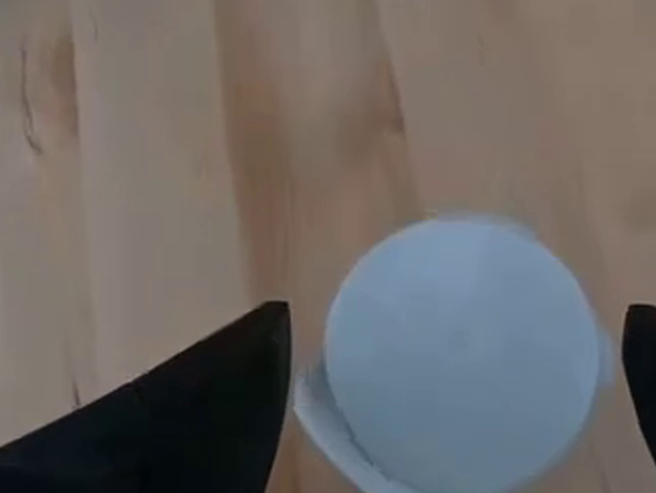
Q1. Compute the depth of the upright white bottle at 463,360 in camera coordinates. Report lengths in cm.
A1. 8.7 cm

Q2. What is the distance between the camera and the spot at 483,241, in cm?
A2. 9.2 cm

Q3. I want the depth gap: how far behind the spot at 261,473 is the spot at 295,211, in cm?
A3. 9.3 cm

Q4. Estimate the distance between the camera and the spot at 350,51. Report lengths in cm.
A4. 19.8 cm

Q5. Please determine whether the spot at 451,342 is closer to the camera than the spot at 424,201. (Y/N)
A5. Y

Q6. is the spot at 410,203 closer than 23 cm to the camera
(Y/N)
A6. Y

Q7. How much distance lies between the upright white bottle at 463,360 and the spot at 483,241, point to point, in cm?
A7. 1.7 cm

